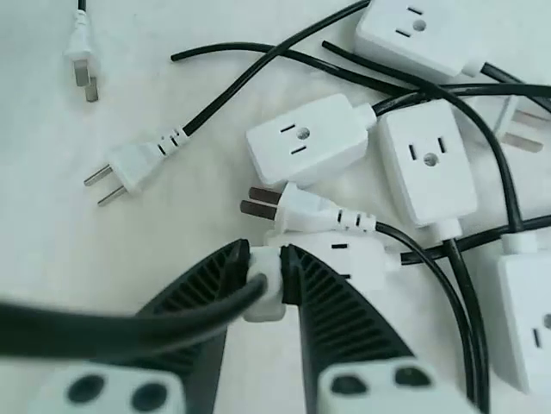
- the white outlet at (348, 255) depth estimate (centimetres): 15.8
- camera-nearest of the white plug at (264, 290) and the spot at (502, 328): white plug at (264, 290)
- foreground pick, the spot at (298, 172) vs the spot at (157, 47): spot at (298, 172)
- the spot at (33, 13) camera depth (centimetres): 22.3
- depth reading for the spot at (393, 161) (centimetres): 16.3
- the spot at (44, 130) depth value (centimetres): 20.6
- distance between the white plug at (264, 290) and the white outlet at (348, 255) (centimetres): 5.3
